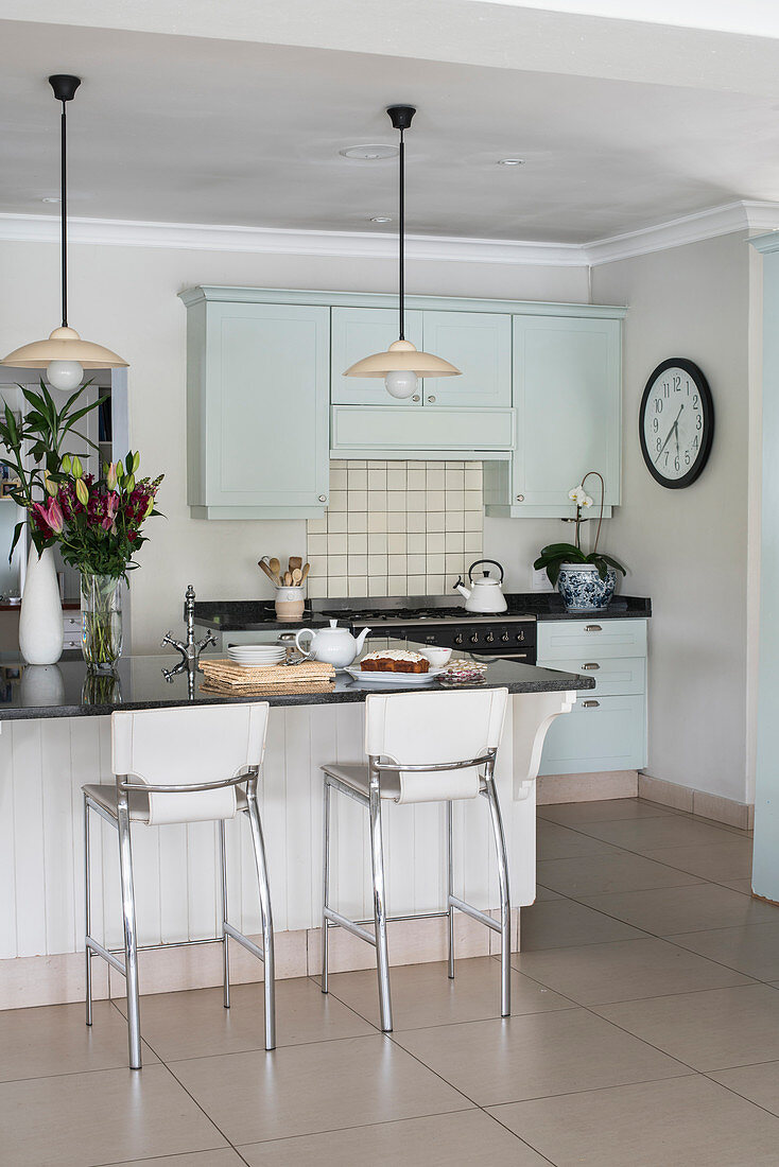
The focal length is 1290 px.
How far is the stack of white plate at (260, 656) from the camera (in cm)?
375.6
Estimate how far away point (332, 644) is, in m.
3.883
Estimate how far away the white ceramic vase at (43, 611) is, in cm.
396.1
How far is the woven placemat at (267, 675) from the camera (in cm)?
358.8
